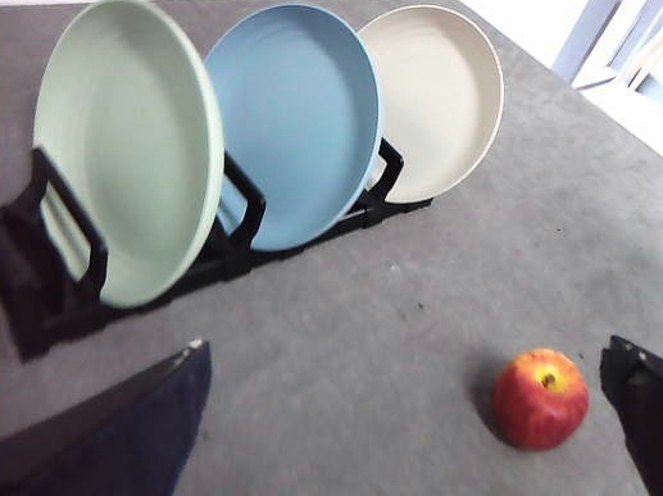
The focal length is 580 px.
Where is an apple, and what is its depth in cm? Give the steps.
Pixel: (541, 390)
Edges: (503, 435), (574, 364)
Size in the image = √((574 − 503)² + (435 − 364)²) = 100 px
Real size ≈ 7.6 cm
Distance = focal length × real size ÷ size in the image = 580 × 7.6 ÷ 100 = 44.1 cm
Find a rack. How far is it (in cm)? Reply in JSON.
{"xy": [50, 306], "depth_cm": 38.5}
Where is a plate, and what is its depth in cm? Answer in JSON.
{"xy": [127, 114], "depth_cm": 42.5}
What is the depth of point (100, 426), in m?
0.092
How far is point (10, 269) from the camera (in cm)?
35.7
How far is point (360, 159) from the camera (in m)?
0.436
